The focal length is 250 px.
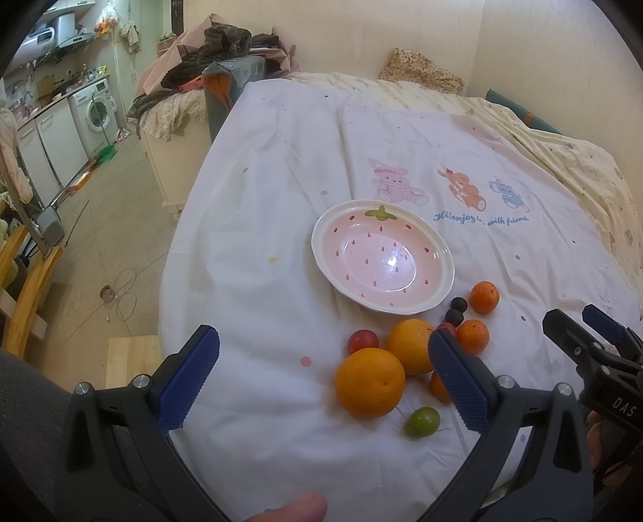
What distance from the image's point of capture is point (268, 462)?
0.15m

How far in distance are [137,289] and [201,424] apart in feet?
2.93

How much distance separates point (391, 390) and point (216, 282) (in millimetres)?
207

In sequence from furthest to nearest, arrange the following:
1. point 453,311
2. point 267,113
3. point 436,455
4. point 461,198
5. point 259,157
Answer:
point 267,113, point 461,198, point 259,157, point 453,311, point 436,455

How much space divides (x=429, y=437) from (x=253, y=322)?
210 millimetres

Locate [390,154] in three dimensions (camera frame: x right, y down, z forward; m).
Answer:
(0.158, -0.243, 0.534)

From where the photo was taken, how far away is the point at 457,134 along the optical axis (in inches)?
27.45

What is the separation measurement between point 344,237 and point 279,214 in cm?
9.8

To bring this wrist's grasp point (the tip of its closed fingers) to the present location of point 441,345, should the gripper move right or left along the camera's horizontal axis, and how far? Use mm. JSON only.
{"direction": "right", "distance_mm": 51}

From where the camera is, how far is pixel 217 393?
187 millimetres

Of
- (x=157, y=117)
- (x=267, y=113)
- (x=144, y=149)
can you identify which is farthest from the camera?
(x=144, y=149)

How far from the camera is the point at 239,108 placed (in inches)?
17.52

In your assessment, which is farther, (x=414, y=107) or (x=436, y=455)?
(x=414, y=107)

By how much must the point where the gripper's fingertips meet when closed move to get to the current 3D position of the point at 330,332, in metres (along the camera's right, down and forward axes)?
(0.008, 0.043, 0.121)

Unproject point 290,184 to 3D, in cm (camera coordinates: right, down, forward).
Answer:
(-5.4, -12.3, 40.3)

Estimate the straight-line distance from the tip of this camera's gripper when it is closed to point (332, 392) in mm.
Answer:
117

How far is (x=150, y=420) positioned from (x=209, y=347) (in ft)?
0.16

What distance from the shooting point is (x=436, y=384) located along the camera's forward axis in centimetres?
20.0

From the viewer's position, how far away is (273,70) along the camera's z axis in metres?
0.77

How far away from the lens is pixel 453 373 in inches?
3.09

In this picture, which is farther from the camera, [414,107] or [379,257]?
[414,107]

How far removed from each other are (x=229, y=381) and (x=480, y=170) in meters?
0.72

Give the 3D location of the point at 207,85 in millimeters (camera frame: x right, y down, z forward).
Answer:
(-249, -372, 395)

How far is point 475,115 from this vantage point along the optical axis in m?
0.90

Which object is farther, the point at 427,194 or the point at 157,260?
the point at 157,260

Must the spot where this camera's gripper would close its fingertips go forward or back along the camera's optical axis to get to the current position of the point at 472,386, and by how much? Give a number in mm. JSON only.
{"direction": "back", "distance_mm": 67}

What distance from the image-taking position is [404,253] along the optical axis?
350 millimetres
